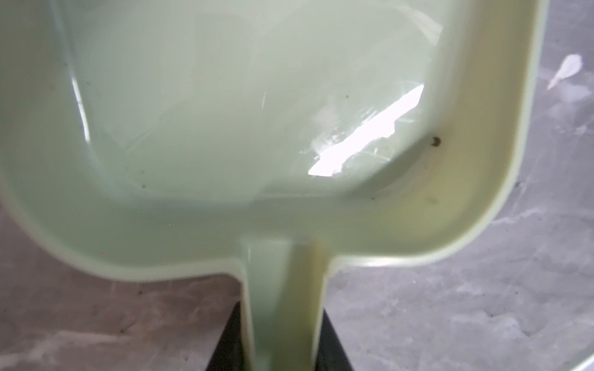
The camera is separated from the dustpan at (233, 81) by 7.5 cm.
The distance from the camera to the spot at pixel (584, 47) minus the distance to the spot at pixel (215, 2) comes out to 2.9 cm.
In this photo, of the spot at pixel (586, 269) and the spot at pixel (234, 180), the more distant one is the spot at pixel (586, 269).
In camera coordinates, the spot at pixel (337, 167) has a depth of 9.0 cm.
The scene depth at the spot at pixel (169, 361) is 10.5 cm.
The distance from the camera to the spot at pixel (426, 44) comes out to 8.2 cm.
